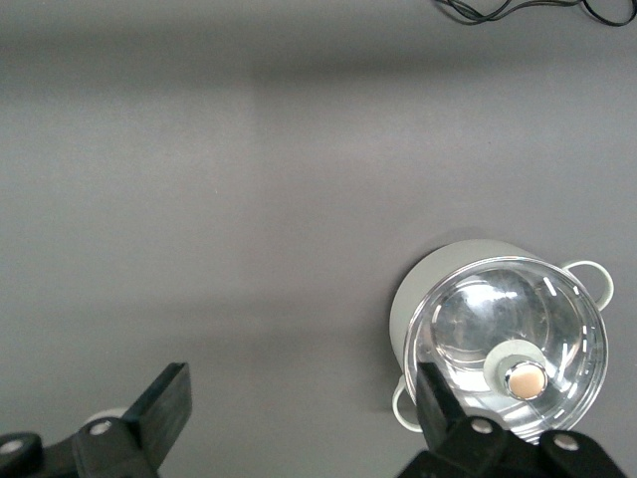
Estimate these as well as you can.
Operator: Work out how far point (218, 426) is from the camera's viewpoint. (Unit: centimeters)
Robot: 63.1
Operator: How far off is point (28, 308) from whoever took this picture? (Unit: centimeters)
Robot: 61.6
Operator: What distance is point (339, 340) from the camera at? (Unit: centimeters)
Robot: 60.2
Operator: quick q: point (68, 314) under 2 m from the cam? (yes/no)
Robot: yes
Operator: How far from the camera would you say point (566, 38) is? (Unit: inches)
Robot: 20.9
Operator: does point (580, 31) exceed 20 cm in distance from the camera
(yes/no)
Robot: yes
